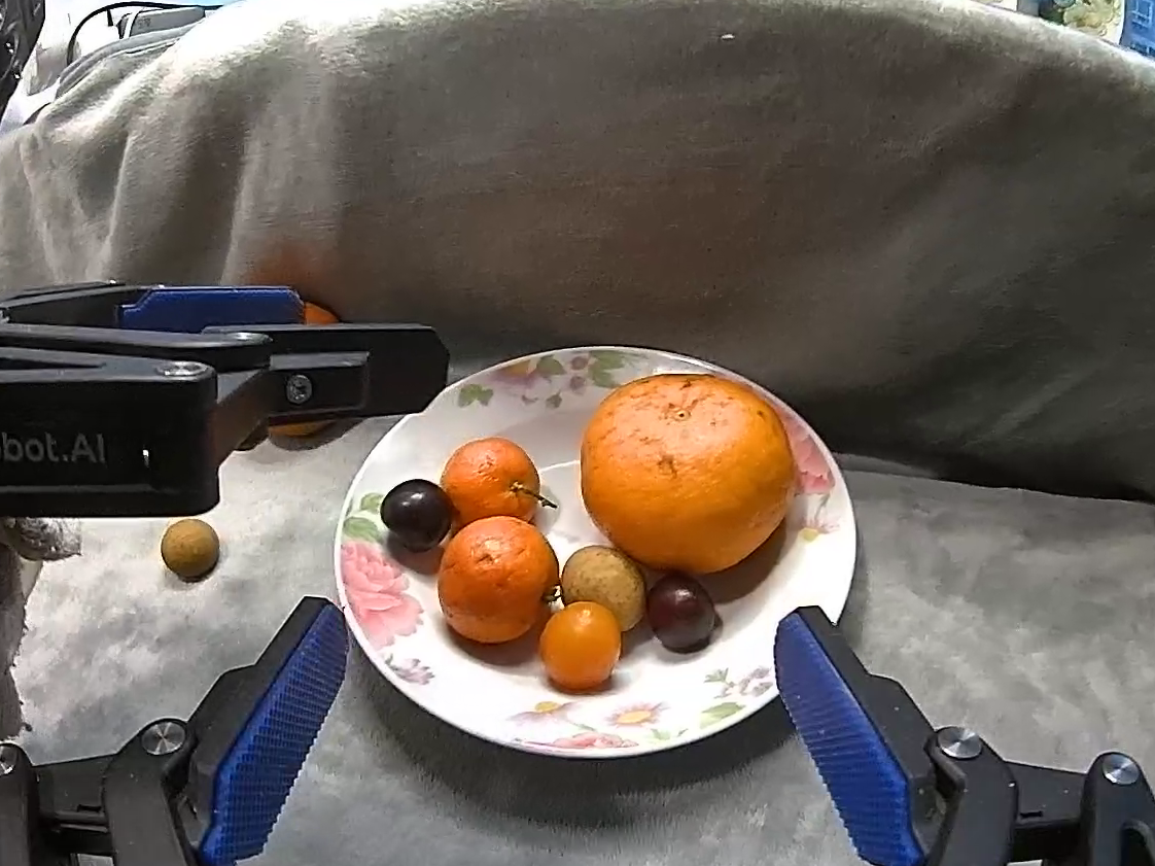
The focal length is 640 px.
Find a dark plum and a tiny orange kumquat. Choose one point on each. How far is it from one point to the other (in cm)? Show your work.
Dark plum: at (415, 515), depth ≈ 21.0 cm
Tiny orange kumquat: at (581, 645), depth ≈ 17.4 cm
Difference in the image plane ≈ 6.4 cm
Depth difference = 21.0 - 17.4 = 3.6 cm
Total distance = √(difference in the image plane² + depth difference²) = √(6.4² + 3.6²) = 7.3 cm
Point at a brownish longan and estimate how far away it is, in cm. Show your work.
Position in the image: (601, 585)
Edges: (565, 563), (645, 605)
Span in the image = √((645 - 565)² + (605 - 563)²) = 90 px
True span ≈ 2.9 cm
Depth = focal length · true span / span in the image = 640 · 2.9 / 90 = 20.6 cm
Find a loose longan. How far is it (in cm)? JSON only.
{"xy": [189, 550], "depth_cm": 23.2}
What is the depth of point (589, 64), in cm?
18.8
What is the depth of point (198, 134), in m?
0.24
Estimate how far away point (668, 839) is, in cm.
15.2
